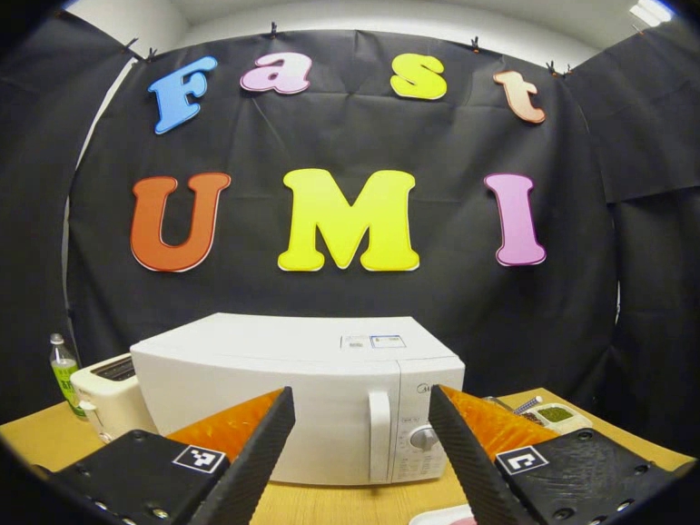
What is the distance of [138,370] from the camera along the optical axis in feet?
0.86

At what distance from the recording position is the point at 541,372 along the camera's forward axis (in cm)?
70.1

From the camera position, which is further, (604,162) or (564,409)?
(604,162)

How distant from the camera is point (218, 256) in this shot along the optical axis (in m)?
0.68

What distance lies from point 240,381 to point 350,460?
0.17 meters

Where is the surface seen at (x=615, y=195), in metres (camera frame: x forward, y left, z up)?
(0.670, -0.923, 0.270)

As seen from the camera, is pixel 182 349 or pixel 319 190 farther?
pixel 319 190

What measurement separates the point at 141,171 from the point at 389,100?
0.79 m

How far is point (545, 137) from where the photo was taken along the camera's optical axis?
0.74 meters

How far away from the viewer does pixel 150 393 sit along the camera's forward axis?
0.870ft

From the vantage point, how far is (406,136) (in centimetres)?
74.4

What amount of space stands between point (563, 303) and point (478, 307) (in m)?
0.32

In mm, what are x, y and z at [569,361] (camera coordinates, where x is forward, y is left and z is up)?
(698, -714, -373)

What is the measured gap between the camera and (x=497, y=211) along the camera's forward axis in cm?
72.4

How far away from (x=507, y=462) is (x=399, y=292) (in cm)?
66.0

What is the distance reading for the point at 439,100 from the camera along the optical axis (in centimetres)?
75.7

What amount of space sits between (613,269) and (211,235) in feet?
4.17

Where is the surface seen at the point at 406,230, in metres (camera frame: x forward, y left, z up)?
(0.727, -0.143, 0.094)

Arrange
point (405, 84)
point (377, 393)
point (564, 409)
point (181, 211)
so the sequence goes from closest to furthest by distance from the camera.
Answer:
1. point (377, 393)
2. point (564, 409)
3. point (181, 211)
4. point (405, 84)

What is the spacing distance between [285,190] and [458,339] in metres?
0.63

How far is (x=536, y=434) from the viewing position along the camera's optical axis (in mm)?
74

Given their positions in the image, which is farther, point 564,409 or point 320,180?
point 320,180

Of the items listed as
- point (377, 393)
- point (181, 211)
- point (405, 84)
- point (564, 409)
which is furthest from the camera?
point (405, 84)
